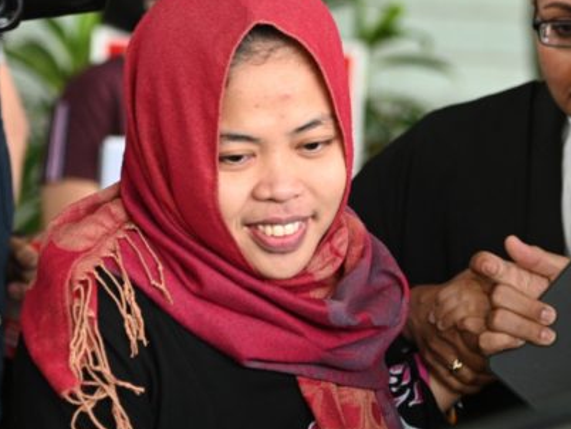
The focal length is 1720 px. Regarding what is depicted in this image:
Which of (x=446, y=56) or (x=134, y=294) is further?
(x=446, y=56)

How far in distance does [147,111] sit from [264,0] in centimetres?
24

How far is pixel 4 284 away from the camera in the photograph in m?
3.03

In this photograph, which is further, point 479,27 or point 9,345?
point 479,27

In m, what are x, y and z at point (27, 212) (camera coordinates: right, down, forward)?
(-1.08, -0.01, 7.17)

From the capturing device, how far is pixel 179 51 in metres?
2.48

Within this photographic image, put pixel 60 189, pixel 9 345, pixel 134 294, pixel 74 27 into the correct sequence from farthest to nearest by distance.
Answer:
pixel 74 27 → pixel 60 189 → pixel 9 345 → pixel 134 294

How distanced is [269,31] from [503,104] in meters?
0.75

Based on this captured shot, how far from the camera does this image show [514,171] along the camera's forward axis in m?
3.02

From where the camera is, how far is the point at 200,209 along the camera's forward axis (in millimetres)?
2441

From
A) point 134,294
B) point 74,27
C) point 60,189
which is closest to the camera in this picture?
point 134,294

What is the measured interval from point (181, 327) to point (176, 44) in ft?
1.35

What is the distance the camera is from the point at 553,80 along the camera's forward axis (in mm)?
2982

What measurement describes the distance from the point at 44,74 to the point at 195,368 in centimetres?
519

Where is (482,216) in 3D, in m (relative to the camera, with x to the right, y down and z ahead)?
(0.34, 0.00, 3.02)

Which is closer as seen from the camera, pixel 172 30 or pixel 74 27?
pixel 172 30

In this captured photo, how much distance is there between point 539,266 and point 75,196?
2470mm

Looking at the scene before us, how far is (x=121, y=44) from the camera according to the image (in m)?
5.61

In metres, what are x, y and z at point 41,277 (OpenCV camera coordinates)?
(-0.34, 0.09, 2.42)

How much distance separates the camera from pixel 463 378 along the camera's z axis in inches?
106

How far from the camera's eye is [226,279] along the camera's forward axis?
8.09 ft

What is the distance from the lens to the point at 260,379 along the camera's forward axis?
2.46m

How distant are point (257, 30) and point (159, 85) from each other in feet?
0.54
